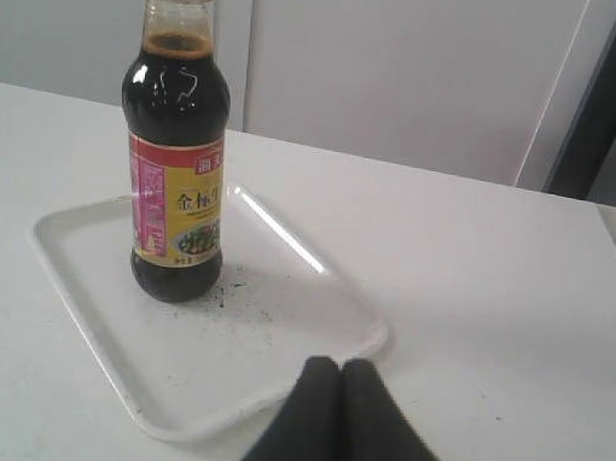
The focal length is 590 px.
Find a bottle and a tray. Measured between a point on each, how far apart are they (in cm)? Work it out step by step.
Bottle: at (174, 87), depth ≈ 35.1 cm
Tray: at (195, 367), depth ≈ 39.9 cm
Offset in the image plane ≈ 17.4 cm
Depth offset = 39.9 − 35.1 = 4.8 cm
Total distance = √(offset in the image plane² + depth offset²) = √(17.4² + 4.8²) = 18.0 cm
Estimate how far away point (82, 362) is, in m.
0.39
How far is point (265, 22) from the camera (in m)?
1.01
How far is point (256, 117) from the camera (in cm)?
110.4
